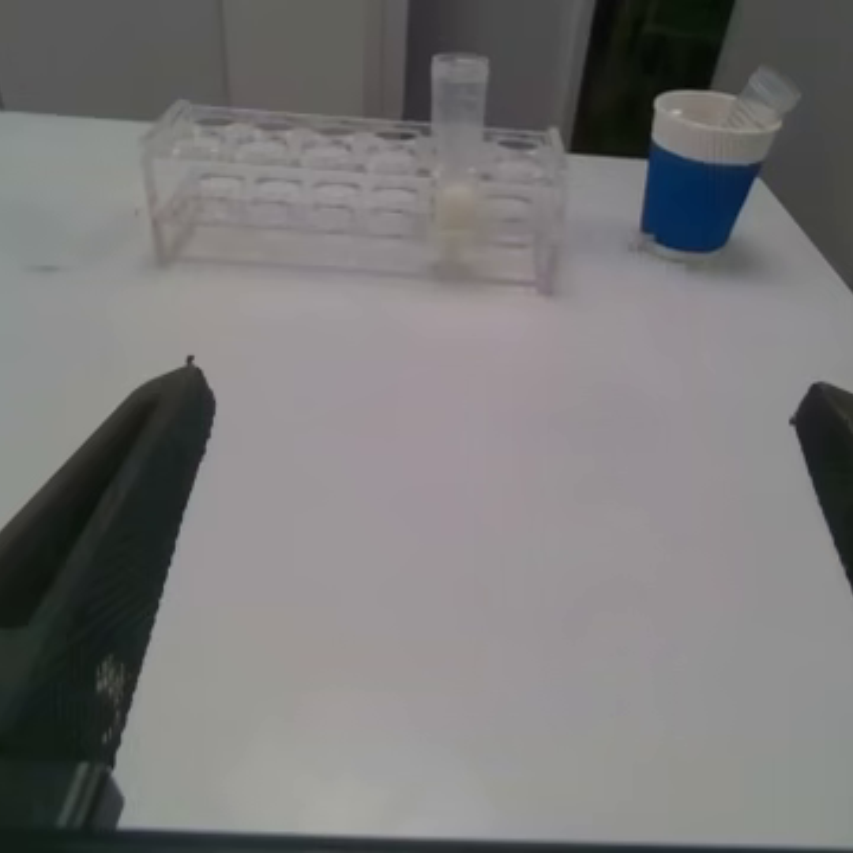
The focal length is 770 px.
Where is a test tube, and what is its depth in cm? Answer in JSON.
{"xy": [768, 95], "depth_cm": 46.6}
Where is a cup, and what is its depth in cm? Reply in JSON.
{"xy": [707, 155], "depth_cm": 45.5}
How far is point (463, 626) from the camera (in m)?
0.272
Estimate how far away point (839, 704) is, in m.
0.257
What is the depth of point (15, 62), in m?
1.292
